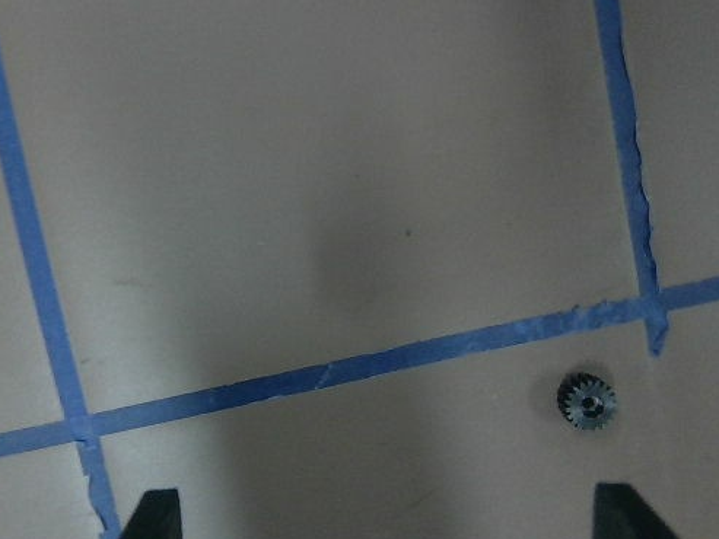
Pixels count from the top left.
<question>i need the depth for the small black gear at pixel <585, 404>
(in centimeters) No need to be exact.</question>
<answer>Close to 29 centimeters.</answer>
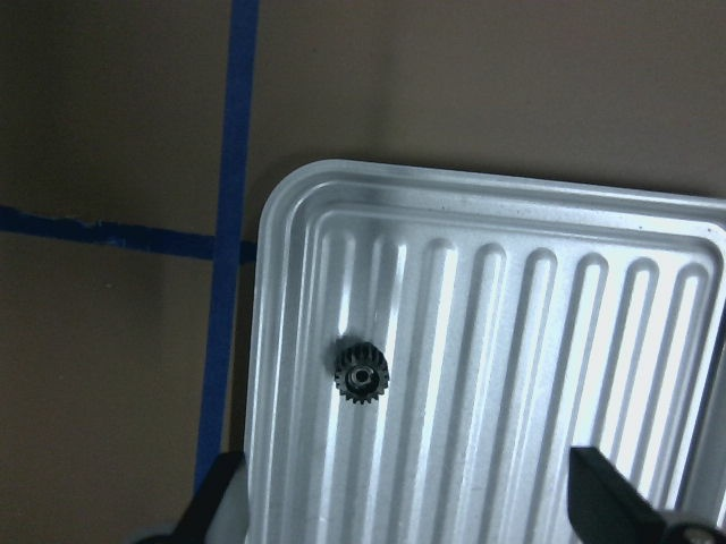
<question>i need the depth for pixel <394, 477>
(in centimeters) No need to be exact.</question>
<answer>Close to 23 centimeters.</answer>
